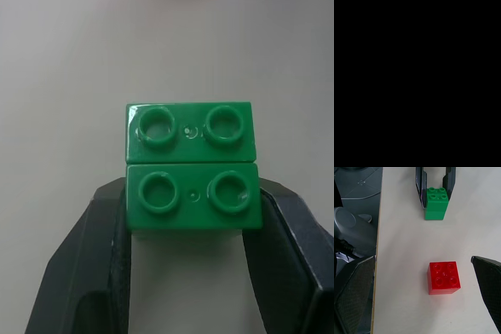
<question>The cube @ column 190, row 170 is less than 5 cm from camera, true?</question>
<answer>Nope.</answer>
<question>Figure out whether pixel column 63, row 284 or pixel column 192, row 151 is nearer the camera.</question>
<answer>pixel column 63, row 284</answer>
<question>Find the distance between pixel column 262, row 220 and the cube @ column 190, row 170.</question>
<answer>Close to 2.1 cm.</answer>
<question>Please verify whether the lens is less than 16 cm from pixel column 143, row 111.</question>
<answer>Yep.</answer>
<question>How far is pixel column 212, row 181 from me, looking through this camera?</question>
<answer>Roughly 8.2 cm from the viewpoint.</answer>
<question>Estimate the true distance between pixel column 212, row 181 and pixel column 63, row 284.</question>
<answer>Around 4.1 cm, point to point.</answer>
